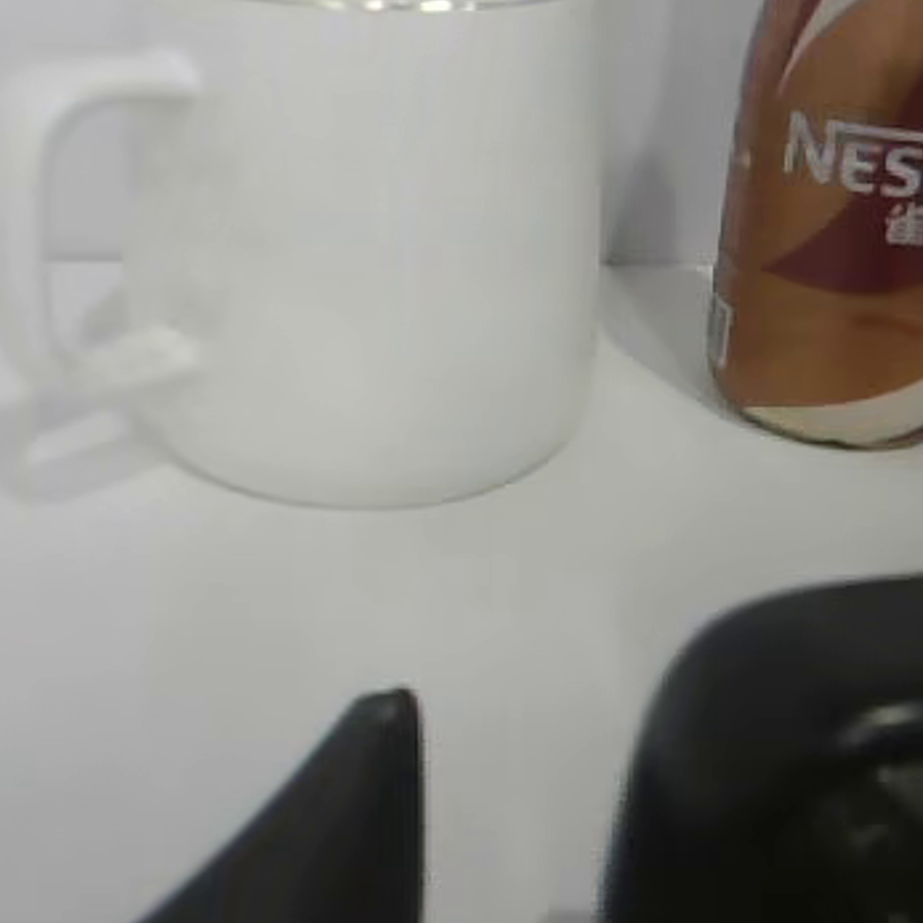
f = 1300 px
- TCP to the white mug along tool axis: 107 millimeters
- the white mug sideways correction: 33 millimeters left
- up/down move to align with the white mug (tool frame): 26 millimeters up
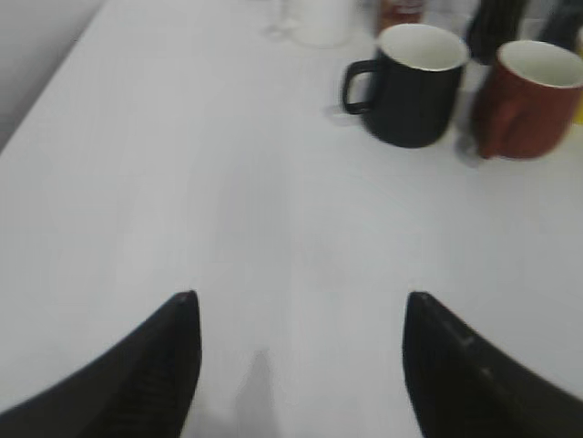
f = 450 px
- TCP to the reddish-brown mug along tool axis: 296 millimeters
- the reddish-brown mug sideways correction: 197 millimeters right
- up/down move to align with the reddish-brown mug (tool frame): 14 millimeters up
